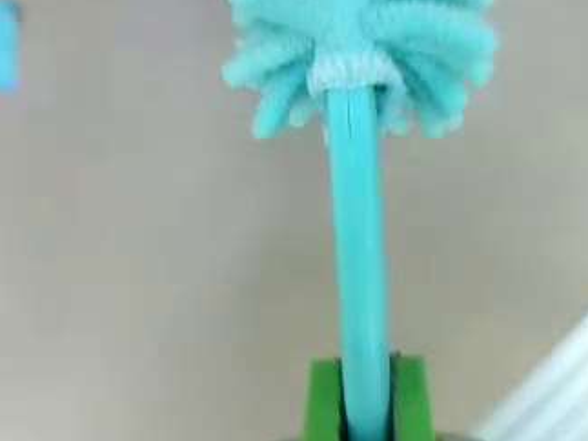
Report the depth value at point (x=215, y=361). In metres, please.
About 0.354 metres.
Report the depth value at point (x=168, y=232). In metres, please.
About 0.339 metres.
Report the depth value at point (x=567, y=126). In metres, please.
About 0.317 metres.
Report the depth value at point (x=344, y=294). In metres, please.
About 0.128 metres.
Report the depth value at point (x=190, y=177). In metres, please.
About 0.332 metres.
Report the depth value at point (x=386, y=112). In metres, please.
About 0.133 metres.
